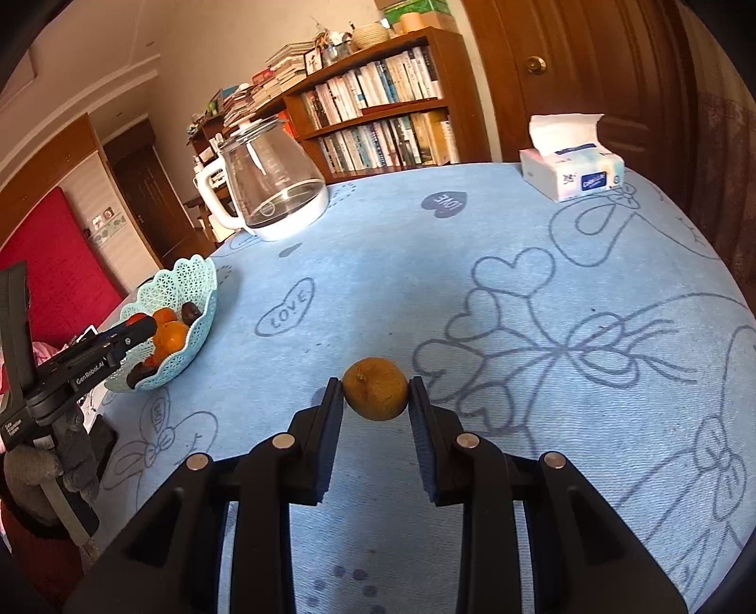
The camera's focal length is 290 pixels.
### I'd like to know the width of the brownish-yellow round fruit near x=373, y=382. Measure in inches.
1.0 inches

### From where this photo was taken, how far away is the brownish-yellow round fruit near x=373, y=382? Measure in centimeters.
11.4 centimeters

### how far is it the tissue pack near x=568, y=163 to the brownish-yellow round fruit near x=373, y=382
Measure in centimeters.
33.5 centimeters

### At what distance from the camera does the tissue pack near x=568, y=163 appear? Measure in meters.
0.255 meters

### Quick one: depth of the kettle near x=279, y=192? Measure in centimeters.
39.4 centimeters

